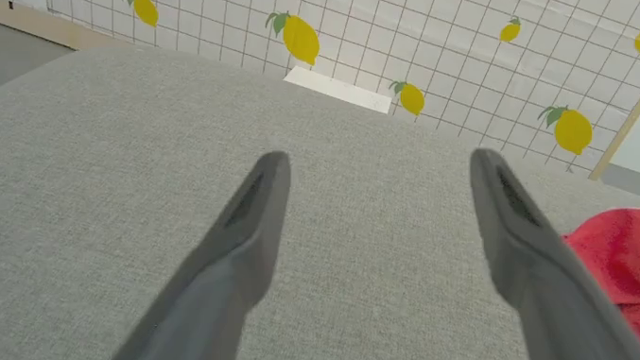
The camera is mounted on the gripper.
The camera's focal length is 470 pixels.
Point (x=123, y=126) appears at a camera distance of 345 millimeters.
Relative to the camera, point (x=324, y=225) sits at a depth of 296 millimeters.
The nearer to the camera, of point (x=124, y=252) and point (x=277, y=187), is point (x=277, y=187).
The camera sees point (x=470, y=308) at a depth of 266 millimeters.
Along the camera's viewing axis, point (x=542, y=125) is 906 millimeters out.
